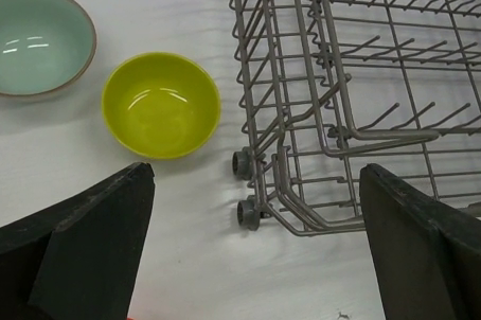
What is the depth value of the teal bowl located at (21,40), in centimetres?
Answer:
The camera sees the teal bowl located at (21,40) at a depth of 40.7 centimetres.
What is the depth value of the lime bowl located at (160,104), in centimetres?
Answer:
The camera sees the lime bowl located at (160,104) at a depth of 44.4 centimetres.
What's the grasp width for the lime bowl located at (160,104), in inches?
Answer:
Side to side, the width of the lime bowl located at (160,104) is about 4.5 inches.
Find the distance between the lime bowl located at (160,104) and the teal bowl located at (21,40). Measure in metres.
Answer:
Between the lime bowl located at (160,104) and the teal bowl located at (21,40), the distance is 0.147 metres.
